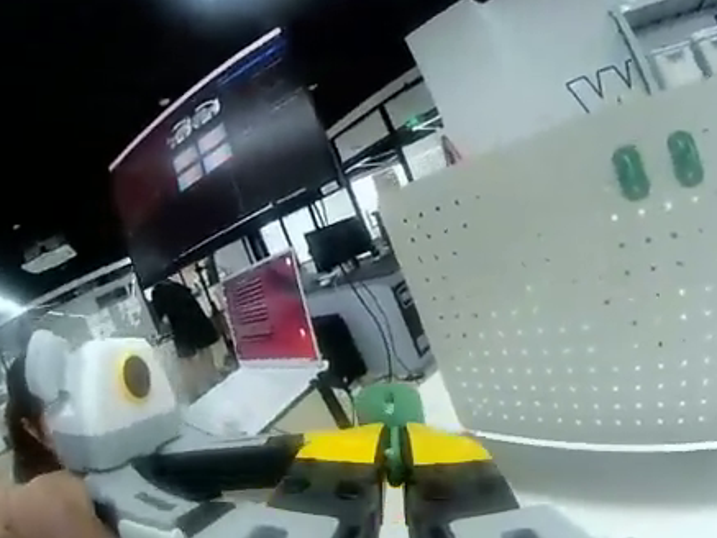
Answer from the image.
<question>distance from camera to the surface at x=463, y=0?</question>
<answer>Roughly 219 centimetres</answer>
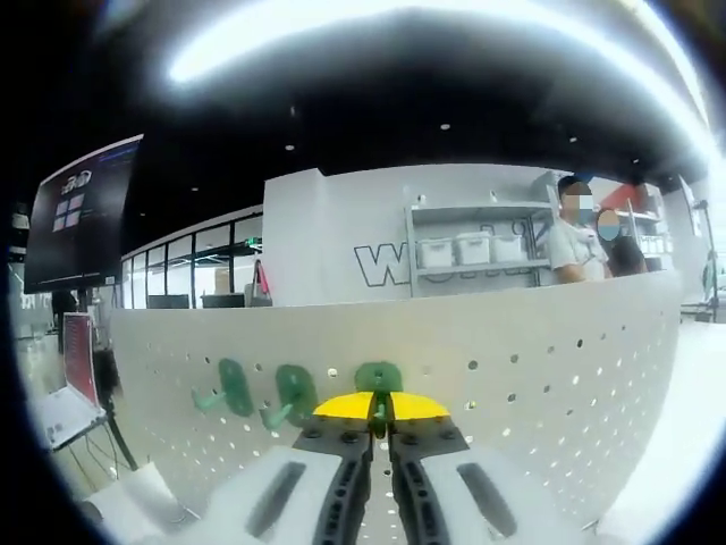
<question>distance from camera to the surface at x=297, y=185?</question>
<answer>Roughly 265 centimetres</answer>
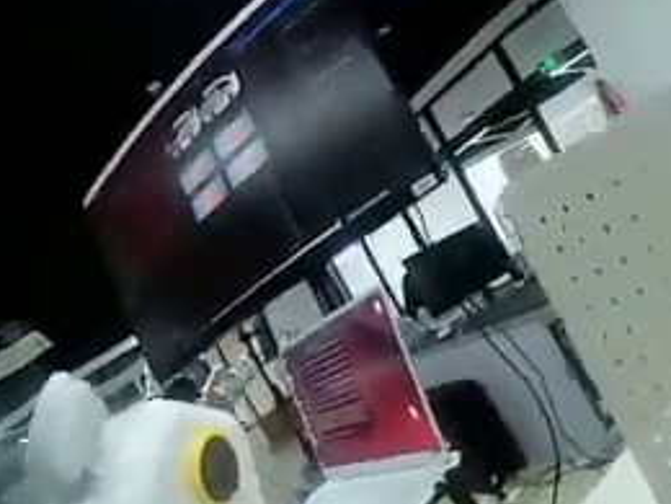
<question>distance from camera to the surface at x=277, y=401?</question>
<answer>Roughly 439 centimetres</answer>
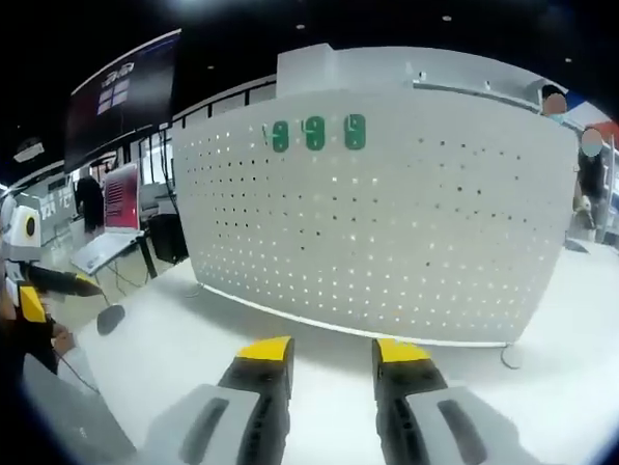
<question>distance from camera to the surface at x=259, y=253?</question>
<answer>Roughly 37 centimetres</answer>
